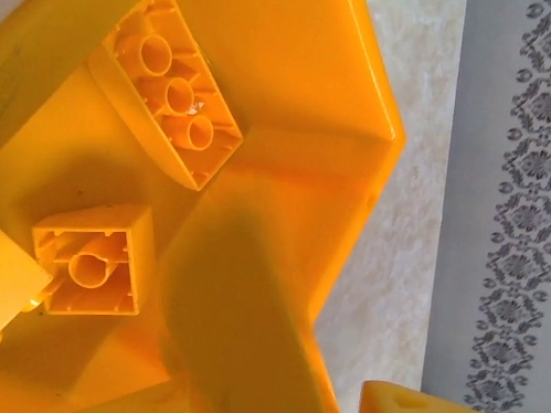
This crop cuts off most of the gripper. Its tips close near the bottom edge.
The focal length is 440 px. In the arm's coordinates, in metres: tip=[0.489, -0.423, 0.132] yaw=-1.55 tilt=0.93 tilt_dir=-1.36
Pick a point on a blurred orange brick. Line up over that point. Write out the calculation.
Blurred orange brick: at (251, 348)
Spot straight below the gripper: (72, 293)
Offset right in the picture ~ -0.009 m (measured parallel to the ground, though from here the point appears right of the landing spot)
Offset up in the picture ~ 0.016 m (measured parallel to the ground, though from here the point appears below the landing spot)
Picture right, in the arm's axes = (cos(yaw), sin(yaw)) = (cos(-1.55), sin(-1.55)) = (0.021, -1.000)
Picture up, in the arm's axes = (-sin(yaw), cos(yaw)) = (1.000, 0.021)
Move = offset right * picture right + offset up * picture up = -0.009 * (0.021, -1.000) + 0.016 * (1.000, 0.021) = (0.016, 0.009) m
Target = tip + move = (0.489, -0.423) + (0.016, 0.009) = (0.505, -0.414) m
Length of the move = sqrt(0.016**2 + 0.009**2) = 0.018 m
Already lined up (within 0.02 m)? 0.018 < 0.02, so yes
